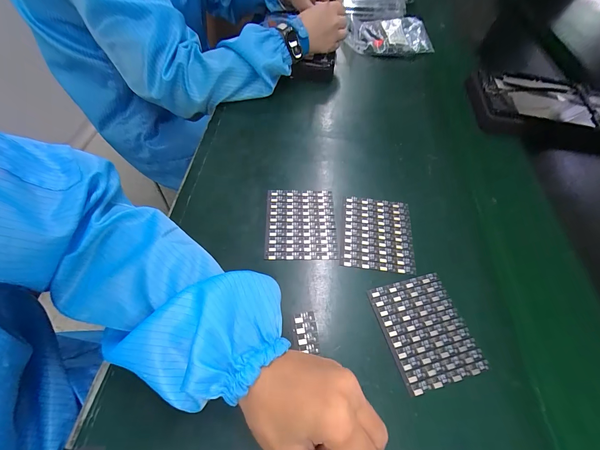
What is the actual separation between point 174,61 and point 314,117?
0.726 feet

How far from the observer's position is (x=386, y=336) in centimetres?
27.4

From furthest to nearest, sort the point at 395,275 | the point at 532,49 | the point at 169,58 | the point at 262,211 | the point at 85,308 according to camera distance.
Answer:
1. the point at 532,49
2. the point at 169,58
3. the point at 262,211
4. the point at 395,275
5. the point at 85,308

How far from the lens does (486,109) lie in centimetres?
50.0

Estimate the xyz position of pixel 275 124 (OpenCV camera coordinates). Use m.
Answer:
(-0.040, -0.166, 0.463)

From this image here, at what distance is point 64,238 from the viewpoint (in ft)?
0.681

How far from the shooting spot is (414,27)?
0.621 m

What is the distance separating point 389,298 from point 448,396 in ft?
0.312

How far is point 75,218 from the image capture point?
0.216 metres

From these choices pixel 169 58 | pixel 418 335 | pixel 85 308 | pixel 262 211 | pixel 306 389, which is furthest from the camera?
pixel 169 58

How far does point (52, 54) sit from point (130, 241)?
54.2 cm

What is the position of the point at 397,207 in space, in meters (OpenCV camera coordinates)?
(0.124, -0.022, 0.359)

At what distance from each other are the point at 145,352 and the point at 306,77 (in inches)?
19.55

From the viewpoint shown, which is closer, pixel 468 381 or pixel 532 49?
pixel 468 381

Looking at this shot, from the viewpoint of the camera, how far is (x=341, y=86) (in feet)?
1.745

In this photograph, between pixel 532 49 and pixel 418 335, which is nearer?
pixel 418 335

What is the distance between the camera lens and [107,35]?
0.390 metres

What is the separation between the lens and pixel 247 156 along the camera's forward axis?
0.407 meters

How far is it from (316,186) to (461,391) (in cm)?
26.4

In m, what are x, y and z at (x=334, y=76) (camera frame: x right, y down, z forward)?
(0.067, -0.286, 0.541)

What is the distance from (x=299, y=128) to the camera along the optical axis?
0.448 metres

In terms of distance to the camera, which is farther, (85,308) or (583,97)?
(583,97)

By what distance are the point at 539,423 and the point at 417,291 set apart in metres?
0.142
